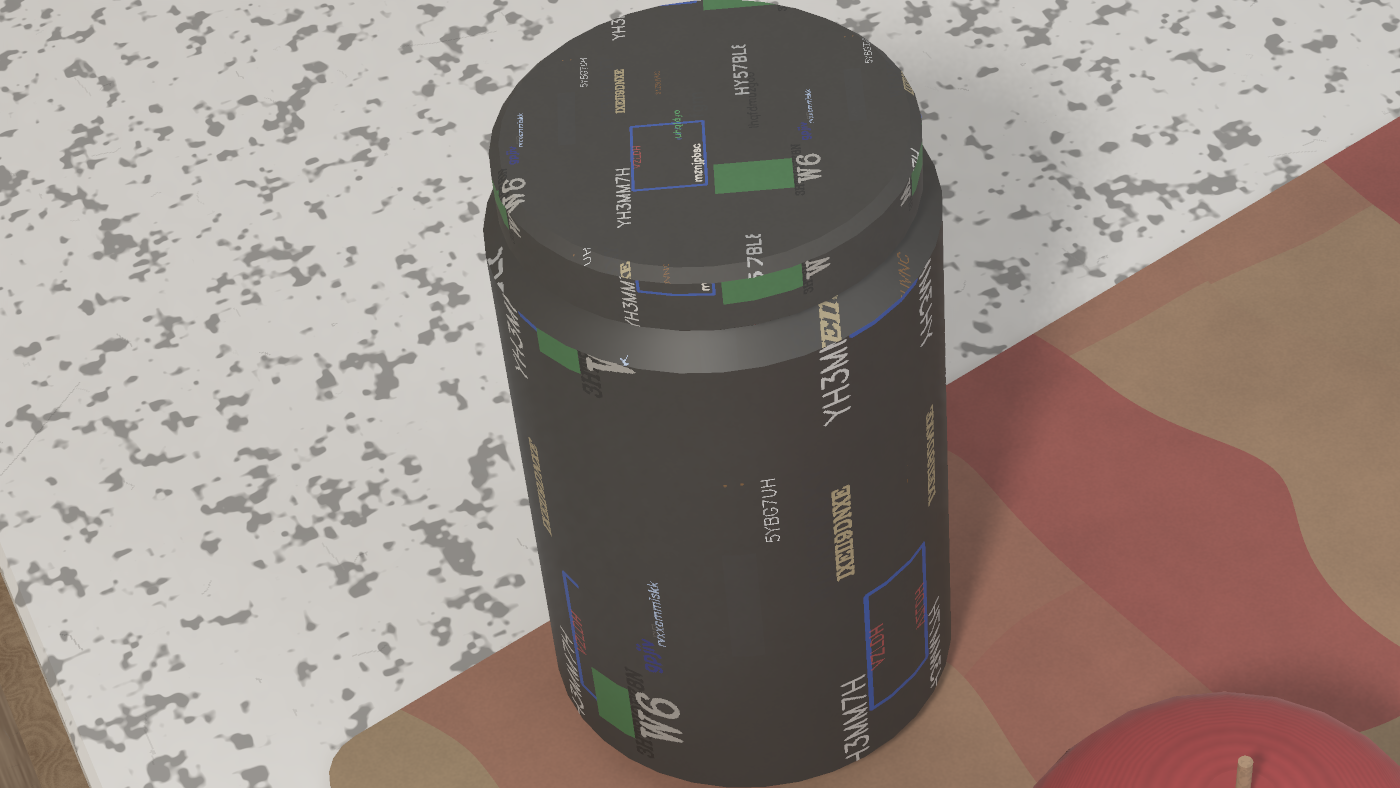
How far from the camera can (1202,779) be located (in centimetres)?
48.0

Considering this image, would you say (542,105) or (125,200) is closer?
(542,105)

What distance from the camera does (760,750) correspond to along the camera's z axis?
565mm

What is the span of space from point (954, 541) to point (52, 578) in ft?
0.66

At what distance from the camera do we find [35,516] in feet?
2.14

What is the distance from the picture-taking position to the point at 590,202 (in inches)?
19.42

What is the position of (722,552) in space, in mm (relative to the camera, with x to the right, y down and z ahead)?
(4, 29, 523)

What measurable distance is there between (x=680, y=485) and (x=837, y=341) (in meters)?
0.04

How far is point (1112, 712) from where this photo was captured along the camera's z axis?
588 millimetres

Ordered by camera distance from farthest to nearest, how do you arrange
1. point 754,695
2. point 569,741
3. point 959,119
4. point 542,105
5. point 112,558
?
point 959,119 > point 112,558 > point 569,741 > point 754,695 > point 542,105

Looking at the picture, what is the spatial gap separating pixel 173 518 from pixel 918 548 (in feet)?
0.62

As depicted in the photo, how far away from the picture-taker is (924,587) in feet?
1.84

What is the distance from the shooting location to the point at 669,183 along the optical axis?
49.5 cm

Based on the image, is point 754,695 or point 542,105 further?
point 754,695

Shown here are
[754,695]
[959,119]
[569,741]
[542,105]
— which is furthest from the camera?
[959,119]

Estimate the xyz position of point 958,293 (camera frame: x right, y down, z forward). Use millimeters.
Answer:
(62, -24, 681)

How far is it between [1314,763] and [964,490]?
0.539 feet

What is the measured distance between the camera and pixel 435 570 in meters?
0.63

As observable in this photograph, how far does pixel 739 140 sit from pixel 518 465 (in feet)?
0.56

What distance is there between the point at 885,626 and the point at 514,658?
0.10 meters

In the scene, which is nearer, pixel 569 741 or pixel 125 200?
pixel 569 741

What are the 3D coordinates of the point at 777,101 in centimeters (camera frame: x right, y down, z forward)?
(1.4, -5.2, 50.9)

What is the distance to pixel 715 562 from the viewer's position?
0.53m
